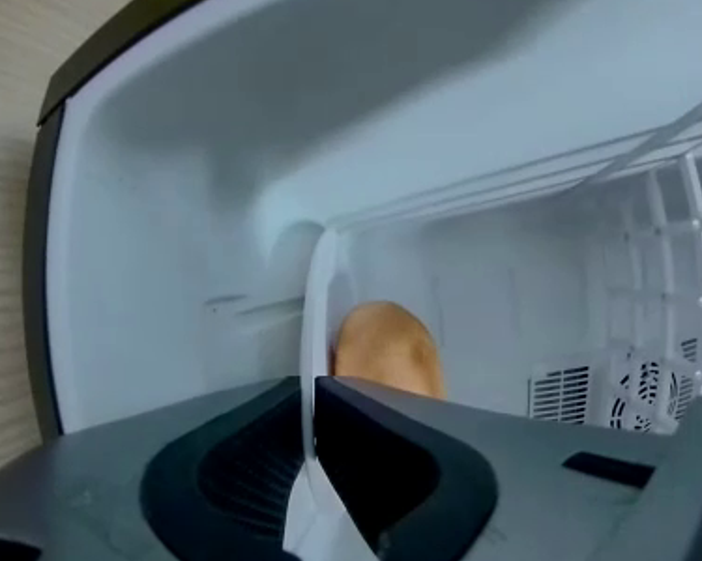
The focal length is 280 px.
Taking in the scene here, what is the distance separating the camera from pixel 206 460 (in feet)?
0.18

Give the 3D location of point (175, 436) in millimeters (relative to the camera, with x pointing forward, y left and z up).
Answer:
(61, 44, -43)

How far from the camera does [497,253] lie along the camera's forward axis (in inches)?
8.13

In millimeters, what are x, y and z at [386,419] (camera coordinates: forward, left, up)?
(80, -11, -40)

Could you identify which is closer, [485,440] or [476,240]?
[485,440]

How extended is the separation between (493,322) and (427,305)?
0.05 metres

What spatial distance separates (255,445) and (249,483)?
0.040 feet

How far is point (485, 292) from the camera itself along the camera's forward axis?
8.29 inches

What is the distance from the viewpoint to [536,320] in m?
0.20

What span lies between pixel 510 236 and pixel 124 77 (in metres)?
0.23

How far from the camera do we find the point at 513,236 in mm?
202

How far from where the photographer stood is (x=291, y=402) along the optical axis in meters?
0.10

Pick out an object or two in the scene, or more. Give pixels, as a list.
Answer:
- white plate (311, 303)

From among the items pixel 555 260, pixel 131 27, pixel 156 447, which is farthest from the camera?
pixel 555 260

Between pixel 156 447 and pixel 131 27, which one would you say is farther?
pixel 156 447

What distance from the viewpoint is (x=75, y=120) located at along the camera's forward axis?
0.119 feet

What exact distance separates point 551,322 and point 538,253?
5.3cm

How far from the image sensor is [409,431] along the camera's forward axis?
7.4 cm
